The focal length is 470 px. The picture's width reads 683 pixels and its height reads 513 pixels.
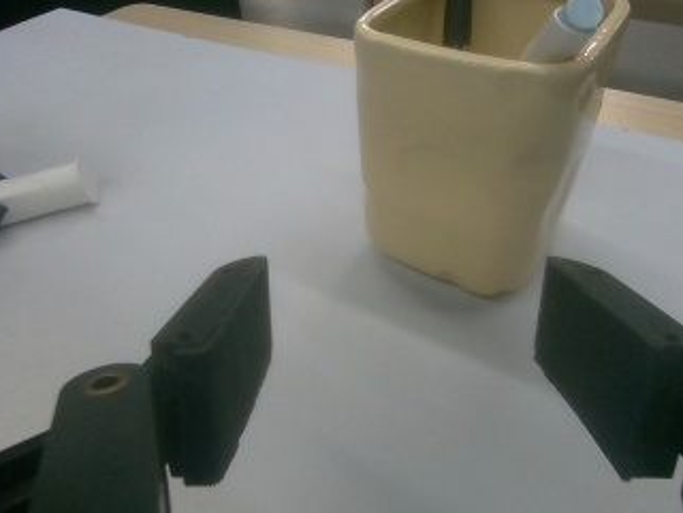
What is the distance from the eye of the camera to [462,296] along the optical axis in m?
0.218

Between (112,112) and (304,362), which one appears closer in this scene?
(304,362)

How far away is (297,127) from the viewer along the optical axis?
0.332 metres

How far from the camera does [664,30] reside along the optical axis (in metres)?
2.010

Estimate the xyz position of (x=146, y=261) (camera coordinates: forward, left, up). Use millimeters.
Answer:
(250, 103, -3)

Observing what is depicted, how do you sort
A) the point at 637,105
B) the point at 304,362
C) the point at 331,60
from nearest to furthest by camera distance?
the point at 304,362, the point at 637,105, the point at 331,60

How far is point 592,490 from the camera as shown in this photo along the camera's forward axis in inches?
6.14

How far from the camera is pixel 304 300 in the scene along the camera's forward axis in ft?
0.736

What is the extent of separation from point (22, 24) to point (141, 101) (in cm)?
25.4

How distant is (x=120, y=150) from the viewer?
0.327 m

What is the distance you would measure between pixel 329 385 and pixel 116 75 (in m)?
0.355

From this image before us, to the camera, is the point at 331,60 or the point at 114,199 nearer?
the point at 114,199

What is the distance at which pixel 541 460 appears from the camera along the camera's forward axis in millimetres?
164

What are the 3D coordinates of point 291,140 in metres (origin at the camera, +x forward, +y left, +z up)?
(0.321, 0.034, 0.080)

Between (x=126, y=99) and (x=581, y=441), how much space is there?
0.388 metres

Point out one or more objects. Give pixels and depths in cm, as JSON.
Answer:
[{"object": "white marker", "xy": [566, 26], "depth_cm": 12.3}, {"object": "cream ceramic cup", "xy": [468, 161], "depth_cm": 16.2}]

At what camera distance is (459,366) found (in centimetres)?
19.3

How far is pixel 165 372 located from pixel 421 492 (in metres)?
0.126
